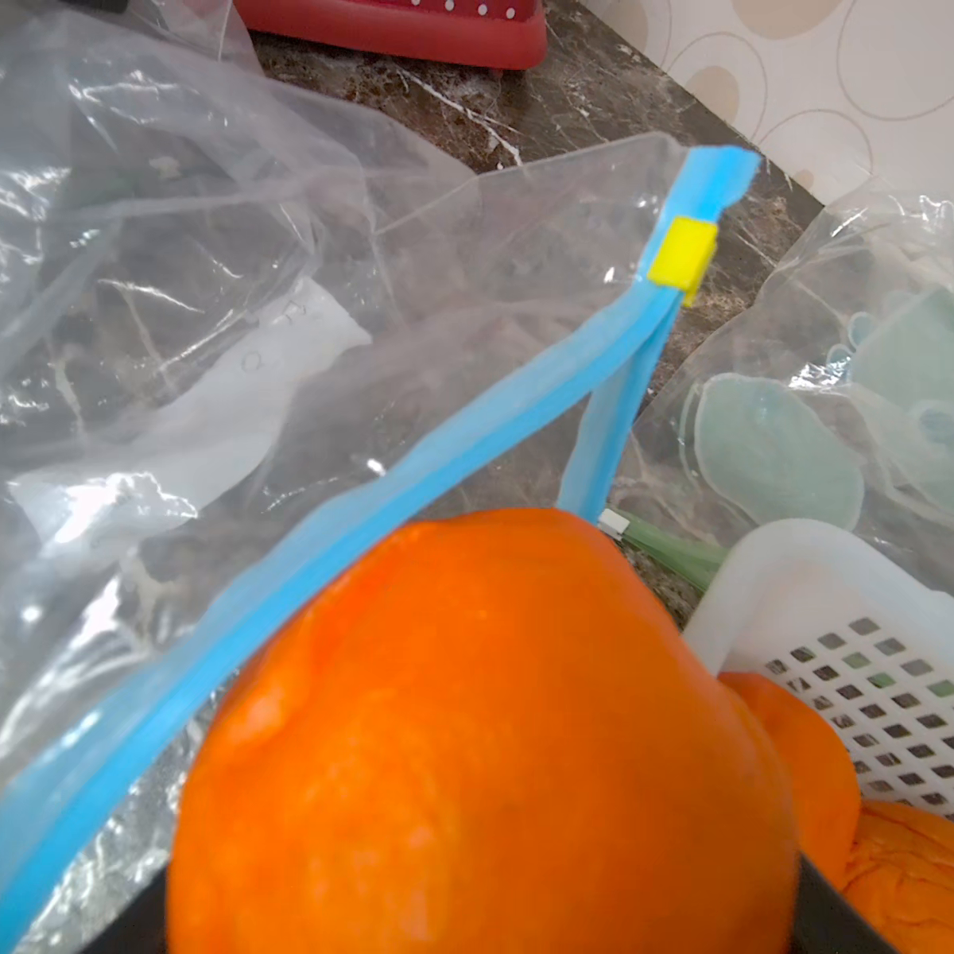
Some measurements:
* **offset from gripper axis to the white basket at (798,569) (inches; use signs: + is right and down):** 4.4, 1.0
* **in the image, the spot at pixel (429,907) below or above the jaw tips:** below
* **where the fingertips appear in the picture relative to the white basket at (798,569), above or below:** below
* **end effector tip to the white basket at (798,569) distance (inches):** 5.8
